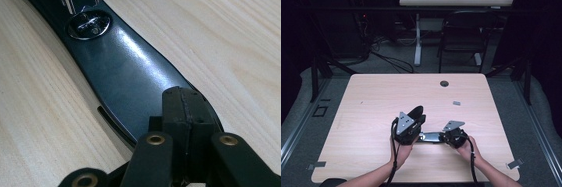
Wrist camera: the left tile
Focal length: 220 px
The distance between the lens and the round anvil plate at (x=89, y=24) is 13.5 centimetres.
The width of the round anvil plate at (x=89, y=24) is 2.6 centimetres.
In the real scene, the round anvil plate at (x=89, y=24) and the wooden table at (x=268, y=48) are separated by 12.7 centimetres, point to point.
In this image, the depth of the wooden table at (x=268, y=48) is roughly 16.0 centimetres.
